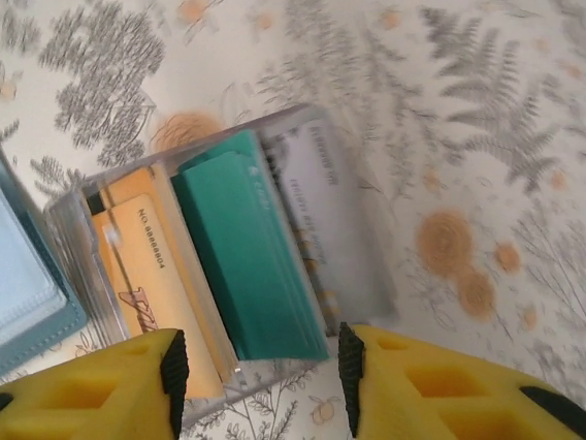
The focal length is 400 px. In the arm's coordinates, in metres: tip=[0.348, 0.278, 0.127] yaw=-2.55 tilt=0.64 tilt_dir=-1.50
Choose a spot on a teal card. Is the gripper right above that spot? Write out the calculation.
Teal card: pixel (246, 246)
Going straight down, the gripper lands at: (203, 303)
Offset right in the image: about 0.017 m
Offset up in the image: about 0.022 m
Image right, in the arm's axes = (cos(yaw), sin(yaw)) = (cos(-2.55), sin(-2.55)) = (-0.830, -0.558)
Image up, in the arm's axes = (-sin(yaw), cos(yaw)) = (0.558, -0.830)
Move = offset right * image right + offset up * image up = 0.017 * (-0.830, -0.558) + 0.022 * (0.558, -0.830) = (-0.002, -0.028) m
New position = tip + move = (0.348, 0.278) + (-0.002, -0.028) = (0.346, 0.250) m
Length of the move = sqrt((-0.002)^2 + (-0.028)^2) = 0.028 m
Lined up (within 0.02 m)? 0.028 >= 0.02, so no
